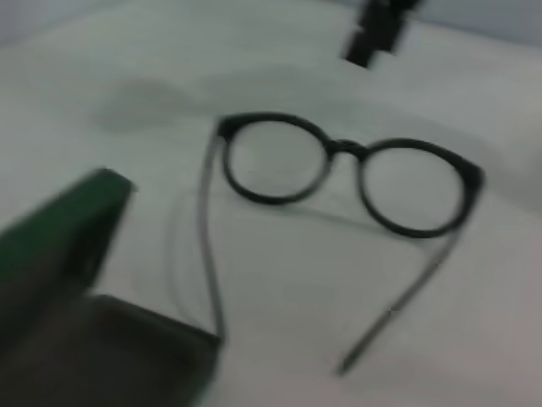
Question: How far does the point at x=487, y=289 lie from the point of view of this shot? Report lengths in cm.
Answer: ~47.4 centimetres

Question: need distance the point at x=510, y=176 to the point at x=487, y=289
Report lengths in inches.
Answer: ~5.8 inches

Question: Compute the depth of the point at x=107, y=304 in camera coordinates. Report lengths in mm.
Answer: ~380 millimetres

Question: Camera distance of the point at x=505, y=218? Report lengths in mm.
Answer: ~547 millimetres

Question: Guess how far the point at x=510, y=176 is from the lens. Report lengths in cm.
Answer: ~60.0 centimetres

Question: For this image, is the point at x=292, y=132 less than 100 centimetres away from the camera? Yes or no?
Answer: yes

